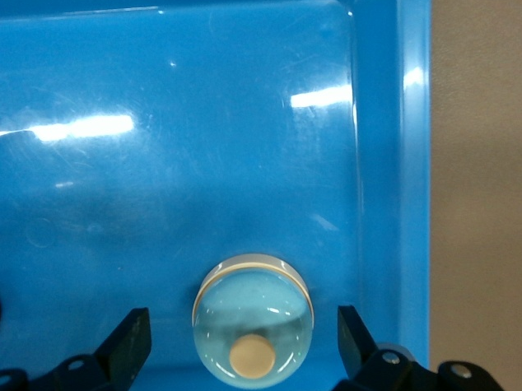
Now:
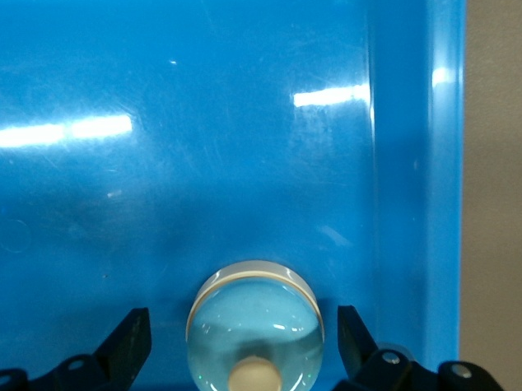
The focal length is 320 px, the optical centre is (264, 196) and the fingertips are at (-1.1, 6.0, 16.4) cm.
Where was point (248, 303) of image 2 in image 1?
[247, 290]
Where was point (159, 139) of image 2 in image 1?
[168, 147]
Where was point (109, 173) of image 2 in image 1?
[124, 177]
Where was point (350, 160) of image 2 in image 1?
[336, 165]
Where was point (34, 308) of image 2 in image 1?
[57, 297]
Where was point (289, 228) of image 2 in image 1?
[283, 225]
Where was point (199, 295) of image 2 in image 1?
[204, 284]
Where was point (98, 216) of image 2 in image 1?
[114, 214]
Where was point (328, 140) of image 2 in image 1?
[317, 147]
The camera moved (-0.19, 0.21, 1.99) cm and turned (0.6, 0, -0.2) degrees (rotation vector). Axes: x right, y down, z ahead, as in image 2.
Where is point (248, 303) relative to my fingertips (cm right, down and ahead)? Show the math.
Same point in image 1: (247, 290)
Lens distortion: small
With the camera's turn undone = (247, 290) rotated by (-0.6, 0, 0.2) degrees = (247, 294)
Parallax in y = 294 − 303 = -9 px, too small to triangulate
Depth ≈ 13.1 cm
Right of the camera = (x − centre x) × depth / focal length = (248 − 264) × 13.1 / 320 = -0.7 cm
Down from the camera = (y − centre y) × depth / focal length = (303 − 196) × 13.1 / 320 = 4.4 cm
From the fingertips = (right, down, depth) − fingertips = (-0.7, 4.4, 13.1) − (-1.1, 6.0, 16.4) = (0.4, -1.6, -3.3) cm
Would closing now pinch that exact spot? no
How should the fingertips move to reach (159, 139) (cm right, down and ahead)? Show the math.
Same point in image 1: (168, 147)
Lens distortion: small
With the camera's turn undone = (168, 147) rotated by (-0.6, 0, 0.2) degrees = (168, 150)
Parallax in y = 150 − 139 = 11 px
Pixels from centre = 150 − 196 = -46 px
Depth = (focal length × move down − pixels from centre × move ahead) / parallax = (320 × 0.21 − (-46) × 1.99) / 11 = (67.2 − (-91.54)) / 11 = 158.74 / 11 = 14.4 cm
Right of the camera = (x − centre x) × depth / focal length = (159 − 264) × 14.4 / 320 = -4.7 cm
Down from the camera = (y − centre y) × depth / focal length = (139 − 196) × 14.4 / 320 = -2.6 cm
From the fingertips = (right, down, depth) − fingertips = (-4.7, -2.6, 14.4) − (-1.1, 6.0, 16.4) = (-3.6, -8.6, -2.0) cm
Would closing now pinch that exact spot? no
